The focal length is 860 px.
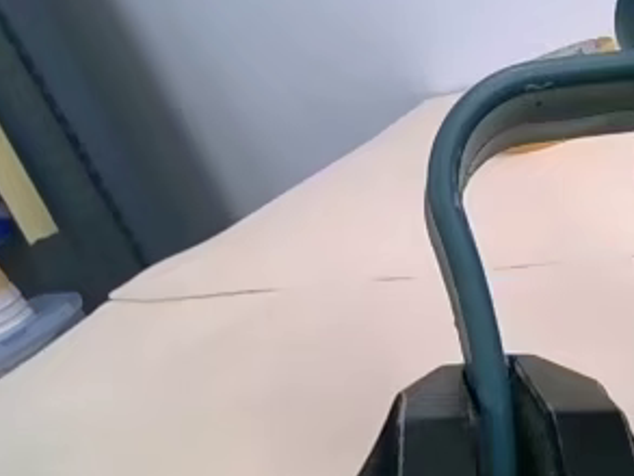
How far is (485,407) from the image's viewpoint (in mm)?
79

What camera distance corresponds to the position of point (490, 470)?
7.3cm

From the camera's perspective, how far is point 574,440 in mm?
72

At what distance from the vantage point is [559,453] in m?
0.071

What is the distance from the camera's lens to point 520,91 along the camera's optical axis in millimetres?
93

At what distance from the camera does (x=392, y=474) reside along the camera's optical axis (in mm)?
71

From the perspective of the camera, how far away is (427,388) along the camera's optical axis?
84 millimetres

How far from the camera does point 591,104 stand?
9.4 centimetres

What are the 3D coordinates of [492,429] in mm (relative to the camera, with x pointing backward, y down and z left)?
(-77, 18, -16)

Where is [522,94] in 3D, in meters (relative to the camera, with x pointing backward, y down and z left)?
(-0.093, -0.016, -0.022)

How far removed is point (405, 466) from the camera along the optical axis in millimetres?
70
